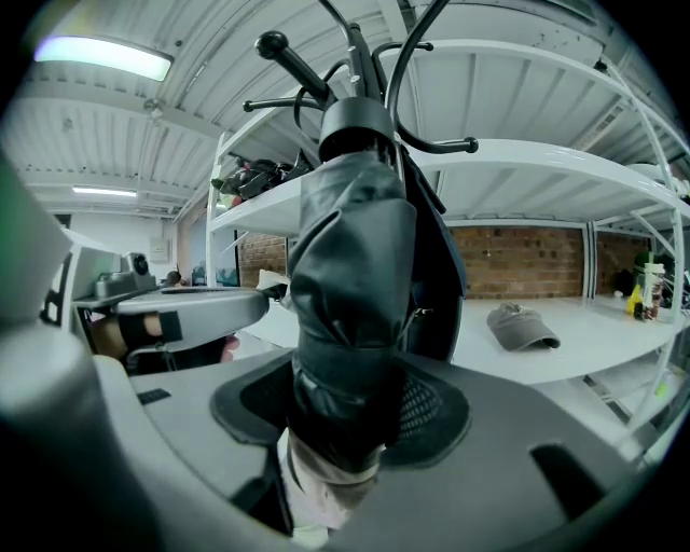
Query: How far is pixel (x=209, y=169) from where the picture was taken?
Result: 1.945m.
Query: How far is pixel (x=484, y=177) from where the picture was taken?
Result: 0.298m.
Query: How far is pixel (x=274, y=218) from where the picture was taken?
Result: 0.611m.
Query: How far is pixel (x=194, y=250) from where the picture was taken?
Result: 1.275m.
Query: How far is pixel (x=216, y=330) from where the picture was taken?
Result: 0.088m.
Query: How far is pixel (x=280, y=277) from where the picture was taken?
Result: 0.806m.
